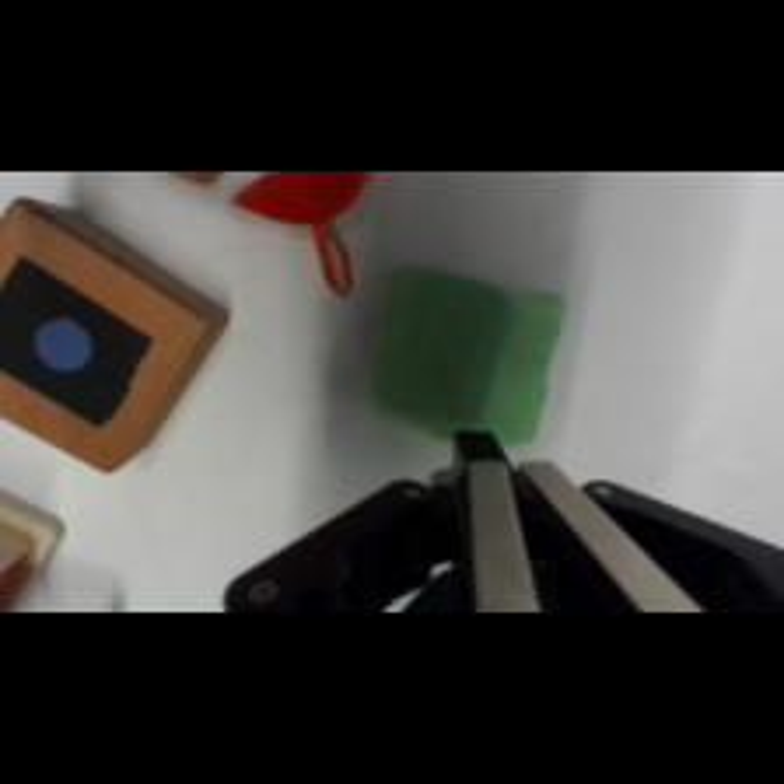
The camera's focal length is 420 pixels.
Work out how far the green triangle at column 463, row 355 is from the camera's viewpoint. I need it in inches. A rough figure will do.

Maybe 8 inches.

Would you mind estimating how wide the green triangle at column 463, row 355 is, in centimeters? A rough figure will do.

9 centimeters, roughly.

